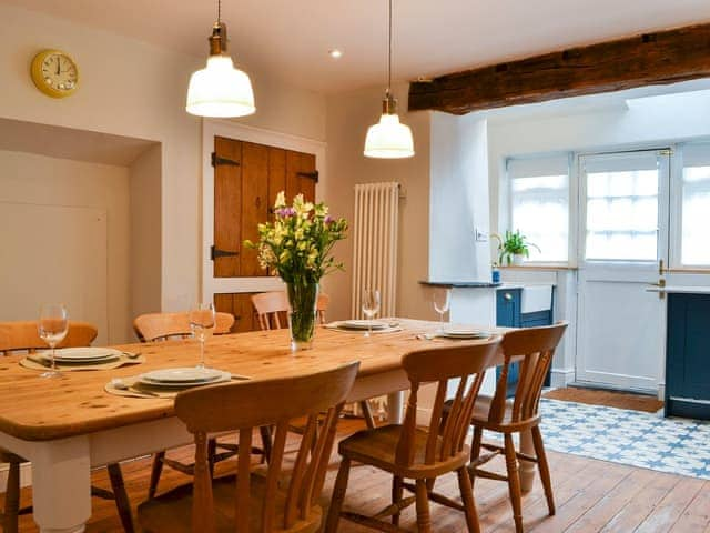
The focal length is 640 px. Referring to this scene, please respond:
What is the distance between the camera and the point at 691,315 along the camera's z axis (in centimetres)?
431

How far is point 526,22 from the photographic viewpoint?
336cm

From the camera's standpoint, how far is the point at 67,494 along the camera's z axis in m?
1.28

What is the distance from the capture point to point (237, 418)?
1293 millimetres

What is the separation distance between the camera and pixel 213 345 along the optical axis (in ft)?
7.85

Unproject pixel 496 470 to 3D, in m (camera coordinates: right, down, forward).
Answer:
(0.74, 1.07, 3.35)

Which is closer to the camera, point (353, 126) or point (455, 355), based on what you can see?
point (455, 355)

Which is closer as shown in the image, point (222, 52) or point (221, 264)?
point (222, 52)

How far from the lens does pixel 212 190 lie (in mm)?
4117

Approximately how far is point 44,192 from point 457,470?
9.33 ft

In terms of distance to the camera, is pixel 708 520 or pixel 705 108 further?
pixel 705 108

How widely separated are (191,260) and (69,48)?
137 cm

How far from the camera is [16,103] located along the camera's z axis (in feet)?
10.4

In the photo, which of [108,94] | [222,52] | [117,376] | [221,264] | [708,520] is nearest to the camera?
[117,376]

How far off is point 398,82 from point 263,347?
8.86 ft

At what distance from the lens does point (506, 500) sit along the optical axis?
2.93 m

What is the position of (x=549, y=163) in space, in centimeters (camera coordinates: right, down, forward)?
(180, -95, 589)

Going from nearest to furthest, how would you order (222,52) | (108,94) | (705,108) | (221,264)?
1. (222,52)
2. (108,94)
3. (221,264)
4. (705,108)

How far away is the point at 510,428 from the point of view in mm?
2457

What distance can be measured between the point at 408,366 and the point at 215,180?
268 centimetres

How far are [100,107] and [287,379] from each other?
2733 millimetres

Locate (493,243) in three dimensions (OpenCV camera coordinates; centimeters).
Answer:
(134, -22, 617)

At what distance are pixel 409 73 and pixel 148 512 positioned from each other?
3423 mm
